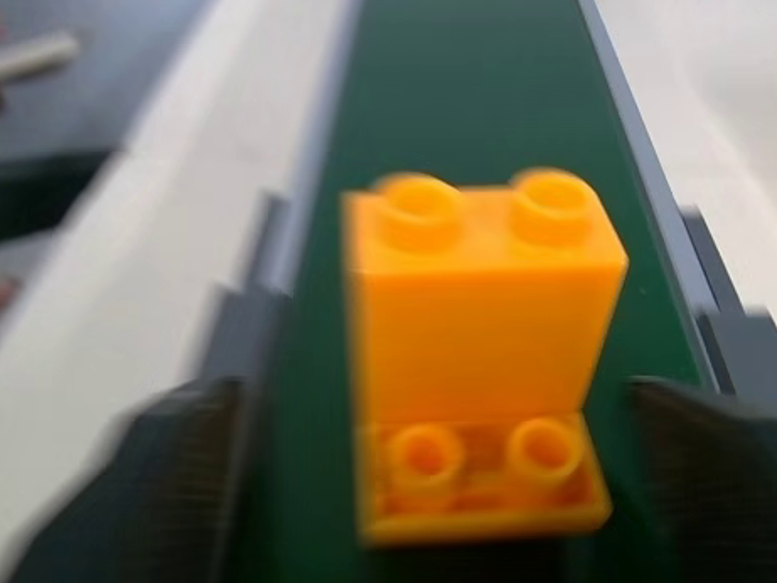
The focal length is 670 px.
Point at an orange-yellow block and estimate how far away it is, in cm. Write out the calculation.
Position in the image: (481, 349)
Edge pixels: (483, 186), (499, 537)
Span in the image = sqrt((499 - 483)^2 + (537 - 186)^2) = 351 px
Physical span ≈ 4.7 cm
Depth = focal length * physical span / span in the image = 670 * 4.7 / 351 = 9.0 cm
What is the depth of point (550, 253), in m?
0.077
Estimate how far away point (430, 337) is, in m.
0.082
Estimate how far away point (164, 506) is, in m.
0.071
